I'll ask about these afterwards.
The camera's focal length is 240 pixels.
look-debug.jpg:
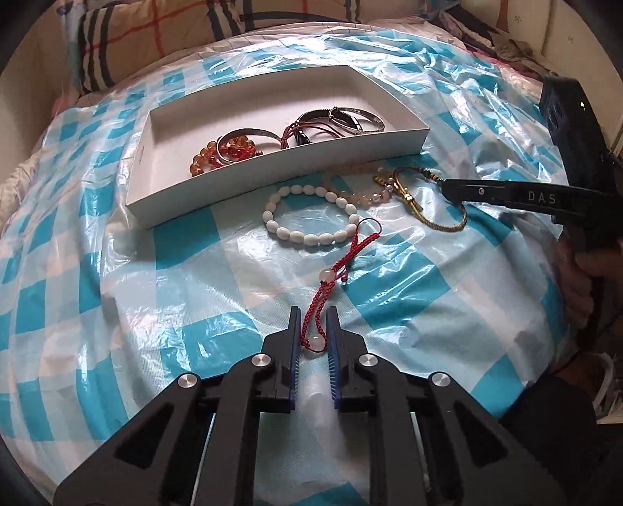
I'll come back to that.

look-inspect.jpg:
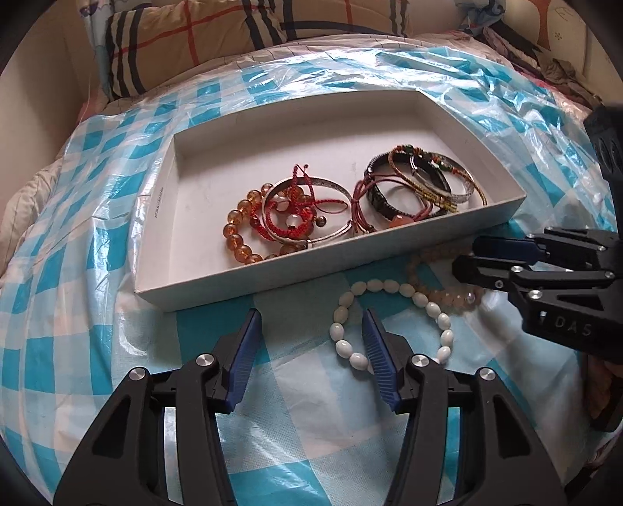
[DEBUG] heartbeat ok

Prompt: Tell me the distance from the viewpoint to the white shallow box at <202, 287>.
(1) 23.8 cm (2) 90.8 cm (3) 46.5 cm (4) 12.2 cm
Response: 4

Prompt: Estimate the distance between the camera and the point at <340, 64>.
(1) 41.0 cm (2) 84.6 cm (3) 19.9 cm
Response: 1

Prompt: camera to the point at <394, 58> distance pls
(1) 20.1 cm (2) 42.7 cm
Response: 2

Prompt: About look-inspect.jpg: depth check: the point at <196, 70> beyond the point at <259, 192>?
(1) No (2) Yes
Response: 2

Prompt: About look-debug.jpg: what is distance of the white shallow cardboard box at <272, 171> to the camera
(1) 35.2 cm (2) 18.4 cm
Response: 2

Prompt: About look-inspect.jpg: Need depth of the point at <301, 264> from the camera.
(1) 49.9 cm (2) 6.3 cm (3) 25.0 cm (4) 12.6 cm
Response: 4

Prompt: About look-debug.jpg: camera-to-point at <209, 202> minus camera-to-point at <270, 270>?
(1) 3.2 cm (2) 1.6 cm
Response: 1

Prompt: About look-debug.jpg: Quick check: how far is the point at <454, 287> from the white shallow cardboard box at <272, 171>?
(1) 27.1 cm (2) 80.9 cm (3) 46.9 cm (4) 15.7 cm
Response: 4

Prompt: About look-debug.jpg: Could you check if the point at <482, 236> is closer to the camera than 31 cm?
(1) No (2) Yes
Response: 2

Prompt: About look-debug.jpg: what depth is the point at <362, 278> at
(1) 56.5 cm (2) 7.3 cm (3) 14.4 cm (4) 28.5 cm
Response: 3

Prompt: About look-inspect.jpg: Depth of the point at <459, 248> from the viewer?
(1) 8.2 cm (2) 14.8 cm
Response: 2

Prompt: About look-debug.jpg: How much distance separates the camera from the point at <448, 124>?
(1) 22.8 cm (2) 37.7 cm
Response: 1

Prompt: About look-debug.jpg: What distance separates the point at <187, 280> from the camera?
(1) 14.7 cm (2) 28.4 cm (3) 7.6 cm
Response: 1

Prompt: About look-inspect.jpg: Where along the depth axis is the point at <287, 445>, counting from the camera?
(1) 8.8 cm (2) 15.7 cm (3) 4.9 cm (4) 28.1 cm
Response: 1

